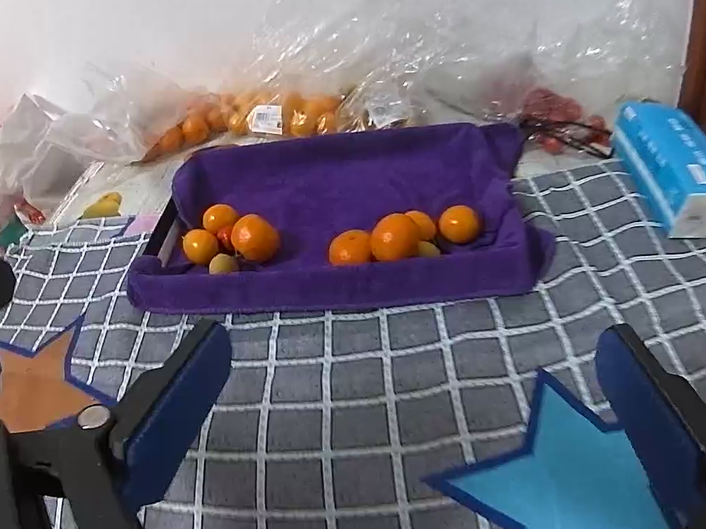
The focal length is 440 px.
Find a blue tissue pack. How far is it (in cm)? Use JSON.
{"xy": [691, 192], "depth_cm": 32.7}
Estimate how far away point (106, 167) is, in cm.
54.6
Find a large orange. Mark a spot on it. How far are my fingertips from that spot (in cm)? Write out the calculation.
Where the fingertips would meet: at (417, 322), depth ≈ 12.9 cm
Large orange: at (396, 237), depth ≈ 33.5 cm
Ahead = object depth - fingertip depth = 33.5 - 12.9 = 20.6 cm
Right of the fingertips ≈ -1.5 cm
Down from the fingertips ≈ -0.9 cm
Total distance = √(ahead² + right² + down²) = √(20.6² + (-1.5)² + (-0.9)²) = 20.7 cm
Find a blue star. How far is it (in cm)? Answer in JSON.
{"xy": [576, 503], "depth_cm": 20.0}
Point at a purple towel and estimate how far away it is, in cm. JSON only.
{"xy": [324, 185], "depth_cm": 46.3}
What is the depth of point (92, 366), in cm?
28.1
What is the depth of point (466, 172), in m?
0.45
